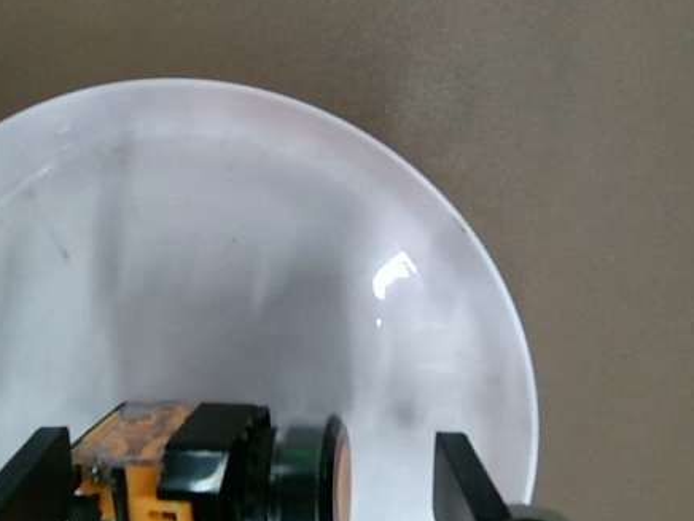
Query: Hey, is the hand aimed at the plate near (187, 252) to within about 25 millimeters?
Result: No
Query: how far left or right do the fingers have to go to be in line with the orange switch near (218, 483)
(in mm)
Result: 8 to the left
Query: How much approach distance remains between the fingertips and the plate near (187, 252) in mm?
Result: 14
